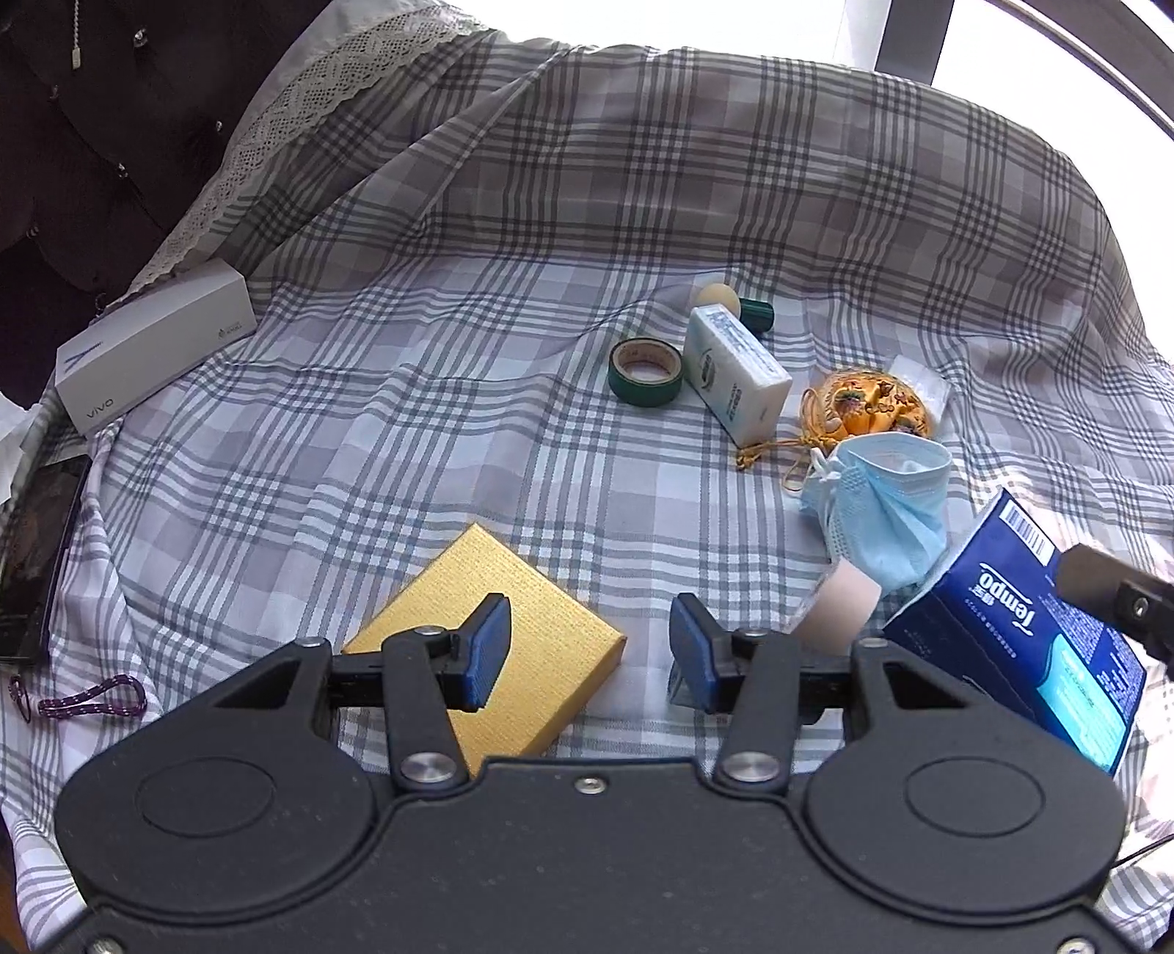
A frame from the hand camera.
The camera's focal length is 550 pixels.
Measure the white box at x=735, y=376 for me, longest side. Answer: 8.6 centimetres
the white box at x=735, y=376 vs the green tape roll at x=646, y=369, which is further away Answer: the green tape roll
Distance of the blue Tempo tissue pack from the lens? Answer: 19.3 centimetres
